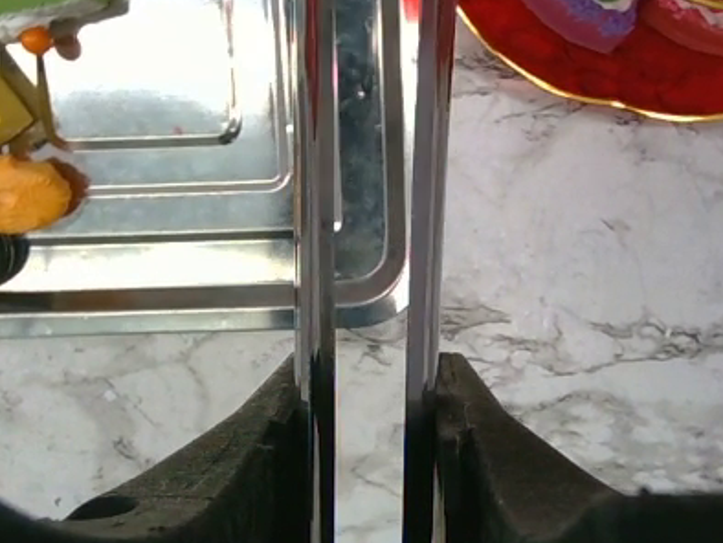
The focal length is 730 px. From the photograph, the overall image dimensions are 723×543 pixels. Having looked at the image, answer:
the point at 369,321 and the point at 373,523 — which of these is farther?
the point at 373,523

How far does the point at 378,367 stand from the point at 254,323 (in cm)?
6.4

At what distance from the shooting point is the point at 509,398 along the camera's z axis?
35.6 cm

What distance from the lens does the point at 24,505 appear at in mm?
381

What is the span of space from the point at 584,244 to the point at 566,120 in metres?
0.059

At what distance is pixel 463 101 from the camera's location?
32.5 cm

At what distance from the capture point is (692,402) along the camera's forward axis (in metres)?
0.351

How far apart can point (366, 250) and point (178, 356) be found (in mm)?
106

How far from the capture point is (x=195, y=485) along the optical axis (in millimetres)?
81

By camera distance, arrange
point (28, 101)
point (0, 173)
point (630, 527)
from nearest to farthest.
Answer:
point (630, 527), point (0, 173), point (28, 101)

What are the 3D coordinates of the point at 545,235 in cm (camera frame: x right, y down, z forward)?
(8.7, -1.7, 33.7)

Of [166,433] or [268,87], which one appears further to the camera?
[166,433]

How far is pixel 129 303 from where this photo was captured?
0.352m

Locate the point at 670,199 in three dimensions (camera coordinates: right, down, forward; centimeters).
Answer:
(14.5, -3.4, 33.0)

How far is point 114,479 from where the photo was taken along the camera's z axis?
1.231 feet

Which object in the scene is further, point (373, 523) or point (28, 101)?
point (373, 523)

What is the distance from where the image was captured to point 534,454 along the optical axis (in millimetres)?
89

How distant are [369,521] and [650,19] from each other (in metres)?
0.276

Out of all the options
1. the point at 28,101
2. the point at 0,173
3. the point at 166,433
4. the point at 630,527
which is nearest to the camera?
the point at 630,527

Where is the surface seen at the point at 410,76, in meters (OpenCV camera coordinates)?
(0.022, -0.087, 0.322)

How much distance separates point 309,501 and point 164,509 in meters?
0.048

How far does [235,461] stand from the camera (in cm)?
8.9

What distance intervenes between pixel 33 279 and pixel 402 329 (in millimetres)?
178
